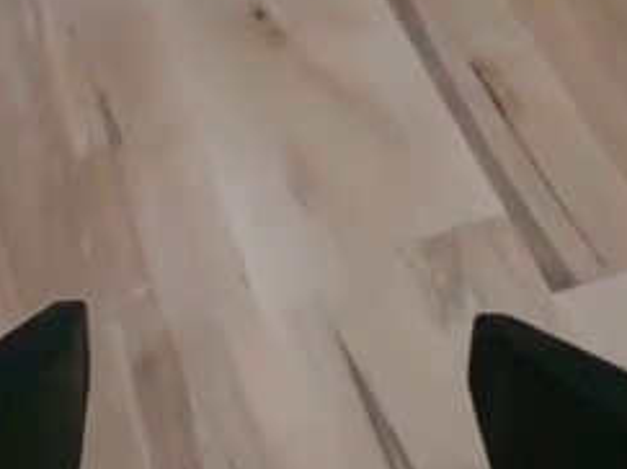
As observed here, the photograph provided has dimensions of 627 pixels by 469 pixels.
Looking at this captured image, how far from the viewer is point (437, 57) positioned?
323 mm

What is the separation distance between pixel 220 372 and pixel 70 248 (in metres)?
0.066

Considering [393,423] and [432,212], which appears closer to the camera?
[393,423]

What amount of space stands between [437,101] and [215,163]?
8.5cm

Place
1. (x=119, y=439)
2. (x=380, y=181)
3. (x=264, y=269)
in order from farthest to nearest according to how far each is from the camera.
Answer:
(x=380, y=181), (x=264, y=269), (x=119, y=439)

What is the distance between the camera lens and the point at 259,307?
26.6 centimetres

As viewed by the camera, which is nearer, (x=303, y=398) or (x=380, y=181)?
(x=303, y=398)

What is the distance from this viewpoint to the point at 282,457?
9.59 inches

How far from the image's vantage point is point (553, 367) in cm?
9.2

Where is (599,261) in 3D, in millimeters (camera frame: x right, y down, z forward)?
(91, 8, 284)

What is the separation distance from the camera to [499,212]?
0.952ft

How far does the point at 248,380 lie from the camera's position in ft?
0.834

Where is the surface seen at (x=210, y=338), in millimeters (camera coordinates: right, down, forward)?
(-33, 32, 260)

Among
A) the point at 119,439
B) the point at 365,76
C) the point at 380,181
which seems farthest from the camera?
the point at 365,76

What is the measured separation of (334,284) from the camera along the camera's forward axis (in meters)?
0.272

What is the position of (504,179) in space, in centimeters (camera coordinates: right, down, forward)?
(6.4, -1.9, 29.8)

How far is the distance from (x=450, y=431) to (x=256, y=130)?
0.401ft

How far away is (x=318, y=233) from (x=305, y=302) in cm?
2.6

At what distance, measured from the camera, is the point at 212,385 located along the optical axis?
0.252 m

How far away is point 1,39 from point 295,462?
7.74 inches

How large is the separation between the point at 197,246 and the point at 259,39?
0.306 ft

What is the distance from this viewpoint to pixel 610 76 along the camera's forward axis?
0.324 meters
